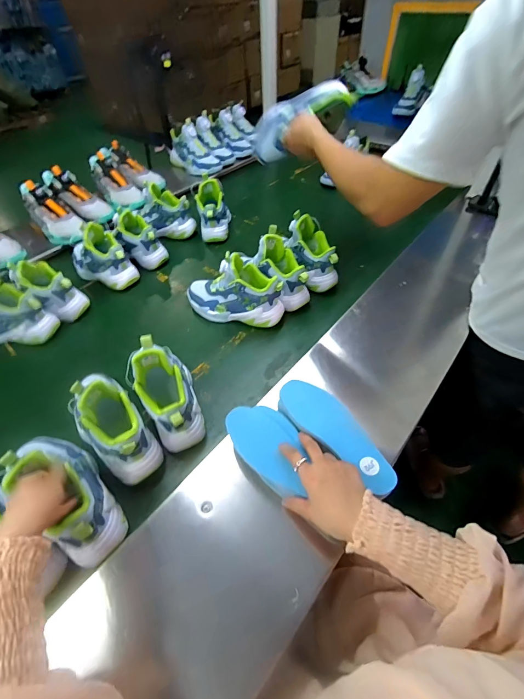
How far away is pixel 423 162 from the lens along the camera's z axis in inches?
18.79

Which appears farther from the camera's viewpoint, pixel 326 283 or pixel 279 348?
pixel 326 283

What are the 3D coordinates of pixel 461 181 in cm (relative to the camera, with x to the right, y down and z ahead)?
(30.2, -25.4, 49.8)

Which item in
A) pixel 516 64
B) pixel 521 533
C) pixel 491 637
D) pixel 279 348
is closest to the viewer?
pixel 491 637

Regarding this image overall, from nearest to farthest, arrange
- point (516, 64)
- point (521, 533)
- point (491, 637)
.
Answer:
point (491, 637) → point (516, 64) → point (521, 533)

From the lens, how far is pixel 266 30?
1.32 m

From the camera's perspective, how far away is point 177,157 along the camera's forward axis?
1.39m

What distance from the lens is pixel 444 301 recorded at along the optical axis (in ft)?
4.74

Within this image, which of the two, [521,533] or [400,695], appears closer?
[400,695]

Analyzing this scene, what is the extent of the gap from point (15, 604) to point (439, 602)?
400mm

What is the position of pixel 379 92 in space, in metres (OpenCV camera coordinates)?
(0.692, -1.511, 1.943)

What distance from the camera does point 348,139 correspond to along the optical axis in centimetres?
130.5

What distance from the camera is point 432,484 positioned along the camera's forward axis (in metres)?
1.23

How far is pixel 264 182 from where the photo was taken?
1.46 metres

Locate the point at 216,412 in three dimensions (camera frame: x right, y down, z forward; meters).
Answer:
(-0.085, 0.120, 0.623)

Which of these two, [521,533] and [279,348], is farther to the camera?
[521,533]

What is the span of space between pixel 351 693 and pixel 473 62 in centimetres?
64.3

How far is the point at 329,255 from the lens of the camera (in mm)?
794

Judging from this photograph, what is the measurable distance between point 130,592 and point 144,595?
1.9 centimetres

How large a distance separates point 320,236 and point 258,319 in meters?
0.28

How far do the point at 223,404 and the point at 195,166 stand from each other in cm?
108.6

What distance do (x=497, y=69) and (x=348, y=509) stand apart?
54.4 centimetres

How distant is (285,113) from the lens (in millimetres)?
775
